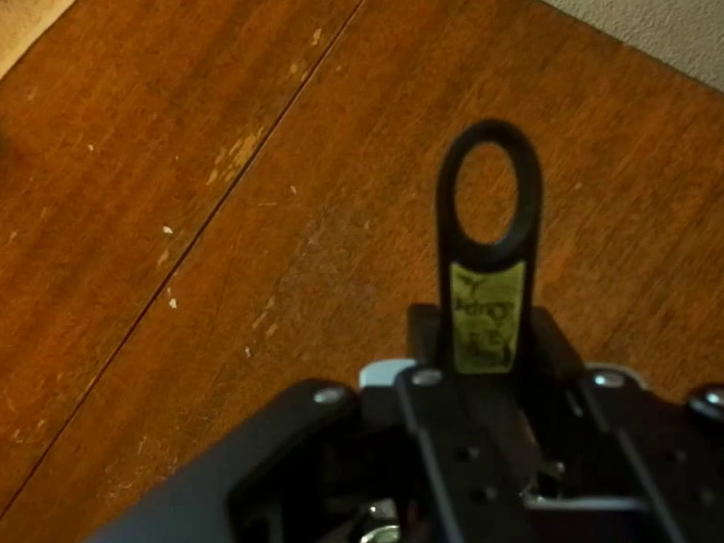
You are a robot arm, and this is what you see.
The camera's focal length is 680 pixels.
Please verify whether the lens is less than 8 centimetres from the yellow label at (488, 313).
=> no
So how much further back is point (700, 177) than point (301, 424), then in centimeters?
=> about 19.7 centimetres
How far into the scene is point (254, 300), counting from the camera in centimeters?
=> about 34.6 centimetres
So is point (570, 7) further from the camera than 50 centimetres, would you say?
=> yes
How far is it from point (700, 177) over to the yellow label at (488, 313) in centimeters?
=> about 20.6 centimetres
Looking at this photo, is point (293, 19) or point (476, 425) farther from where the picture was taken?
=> point (293, 19)
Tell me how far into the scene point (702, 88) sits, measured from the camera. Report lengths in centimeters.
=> about 31.5 centimetres
